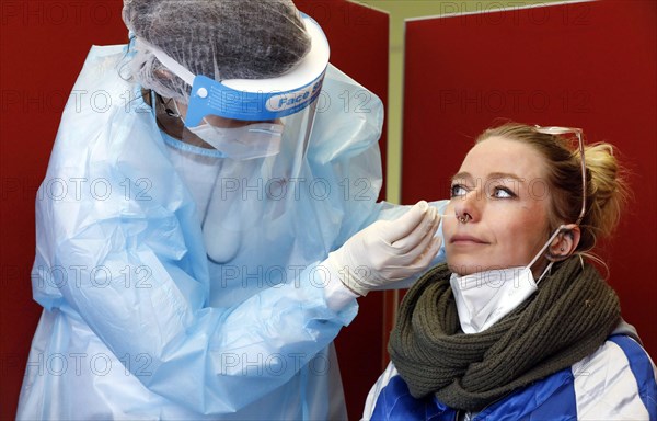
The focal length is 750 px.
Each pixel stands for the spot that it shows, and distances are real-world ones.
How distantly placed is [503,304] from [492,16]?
3.80 feet

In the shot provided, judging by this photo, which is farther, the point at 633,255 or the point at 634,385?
the point at 633,255

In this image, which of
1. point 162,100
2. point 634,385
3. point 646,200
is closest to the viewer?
point 634,385

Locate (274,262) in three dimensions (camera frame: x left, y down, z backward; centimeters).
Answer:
(12, 12, -170)

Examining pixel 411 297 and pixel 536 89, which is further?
pixel 536 89

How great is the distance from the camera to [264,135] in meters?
1.43

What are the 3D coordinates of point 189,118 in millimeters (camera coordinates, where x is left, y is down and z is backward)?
(243, -161, -1321)

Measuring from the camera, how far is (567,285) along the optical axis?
1.34 m

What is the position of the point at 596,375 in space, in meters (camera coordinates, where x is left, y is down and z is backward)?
(-0.45, 0.28, -1.27)

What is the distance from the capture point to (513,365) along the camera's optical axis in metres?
1.28

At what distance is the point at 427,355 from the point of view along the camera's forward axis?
1.40 metres

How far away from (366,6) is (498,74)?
472 millimetres

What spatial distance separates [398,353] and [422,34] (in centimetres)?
126

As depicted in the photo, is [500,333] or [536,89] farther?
[536,89]

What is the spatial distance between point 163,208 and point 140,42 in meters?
0.32

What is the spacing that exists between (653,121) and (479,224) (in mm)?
855

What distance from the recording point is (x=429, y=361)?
4.57 ft

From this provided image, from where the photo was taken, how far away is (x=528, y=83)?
220cm

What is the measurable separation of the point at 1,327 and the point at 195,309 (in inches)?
25.2

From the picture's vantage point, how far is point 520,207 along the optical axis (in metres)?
1.41

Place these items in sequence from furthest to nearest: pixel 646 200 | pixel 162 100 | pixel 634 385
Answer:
pixel 646 200 → pixel 162 100 → pixel 634 385

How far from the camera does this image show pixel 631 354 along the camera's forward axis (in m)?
1.29

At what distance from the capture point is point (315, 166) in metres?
1.73
